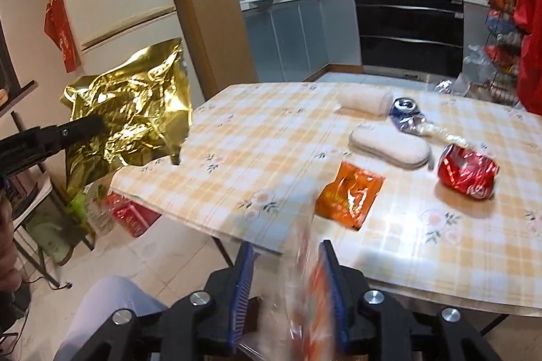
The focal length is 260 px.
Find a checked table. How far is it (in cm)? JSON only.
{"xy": [496, 252], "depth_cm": 25.1}
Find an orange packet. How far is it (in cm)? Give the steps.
Position in the image: (349, 195)
Edge pixels: (327, 184), (371, 206)
Apparent span = √((371 − 327)² + (206 − 184)²) = 49 px
True span ≈ 7.3 cm
Depth = focal length × true span / apparent span = 260 × 7.3 / 49 = 38.7 cm
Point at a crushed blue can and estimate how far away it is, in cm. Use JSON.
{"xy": [405, 111], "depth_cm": 50.6}
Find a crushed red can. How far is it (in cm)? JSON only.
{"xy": [468, 170], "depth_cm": 31.5}
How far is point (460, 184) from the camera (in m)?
0.318
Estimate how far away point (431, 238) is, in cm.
29.8
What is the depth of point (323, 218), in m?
0.363
